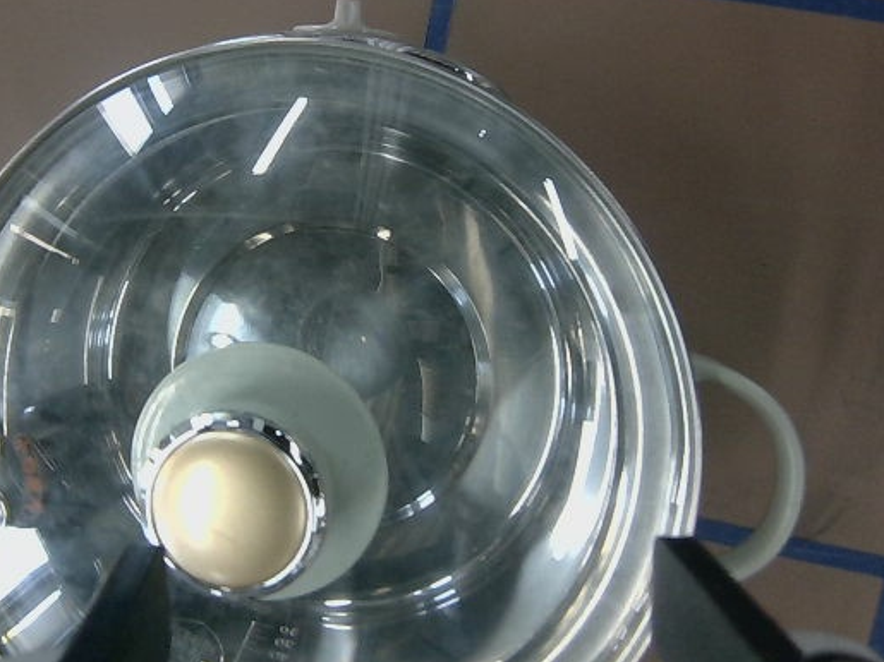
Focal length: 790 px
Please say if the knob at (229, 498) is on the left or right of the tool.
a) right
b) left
b)
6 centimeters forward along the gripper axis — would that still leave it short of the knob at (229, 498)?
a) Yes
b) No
b)
